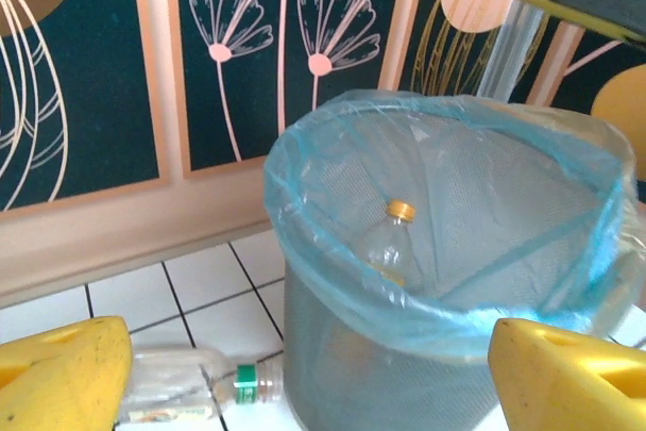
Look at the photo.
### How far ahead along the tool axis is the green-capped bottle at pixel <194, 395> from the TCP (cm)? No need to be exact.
22 centimetres ahead.

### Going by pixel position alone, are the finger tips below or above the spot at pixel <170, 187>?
The finger tips appear below the spot at pixel <170, 187> in the picture.

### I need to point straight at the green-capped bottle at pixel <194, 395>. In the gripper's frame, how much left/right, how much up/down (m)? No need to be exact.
Shift 0.12 metres to the left and 0.31 metres down.

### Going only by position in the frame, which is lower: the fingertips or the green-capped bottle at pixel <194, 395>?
The green-capped bottle at pixel <194, 395> is lower in the frame.

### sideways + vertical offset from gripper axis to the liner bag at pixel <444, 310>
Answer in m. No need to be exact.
Aligning the claw with the liner bag at pixel <444, 310> in the gripper's own frame takes 0.07 metres to the right and 0.08 metres down.

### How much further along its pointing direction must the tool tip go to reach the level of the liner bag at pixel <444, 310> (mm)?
Around 96 millimetres forward.

